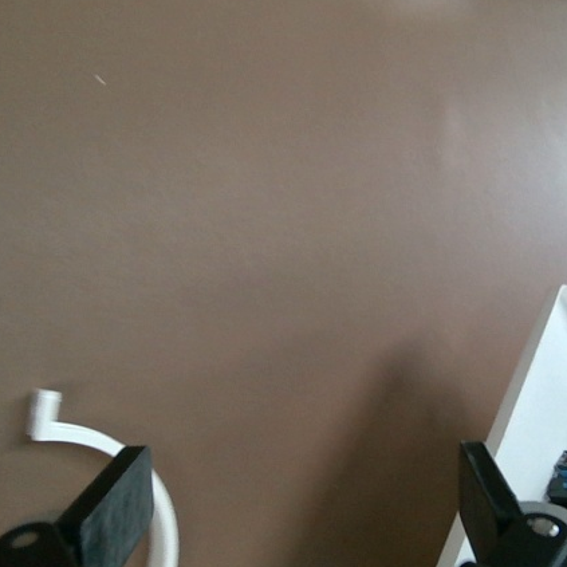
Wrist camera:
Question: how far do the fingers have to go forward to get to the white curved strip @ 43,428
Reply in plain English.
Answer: 11.3 cm from the fingertips.

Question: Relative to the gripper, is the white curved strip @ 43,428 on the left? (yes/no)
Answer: Yes.

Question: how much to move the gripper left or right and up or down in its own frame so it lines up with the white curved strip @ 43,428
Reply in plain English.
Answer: Shift 15.2 cm to the left and 4.0 cm down.

